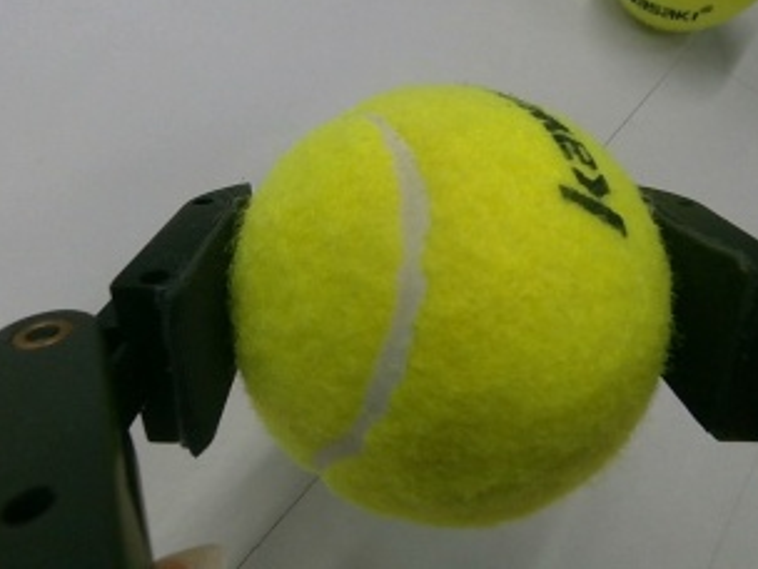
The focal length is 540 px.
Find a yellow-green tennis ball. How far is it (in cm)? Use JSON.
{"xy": [450, 270], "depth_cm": 6.6}
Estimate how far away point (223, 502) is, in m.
0.13
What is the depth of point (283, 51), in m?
0.20
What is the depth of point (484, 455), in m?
0.07
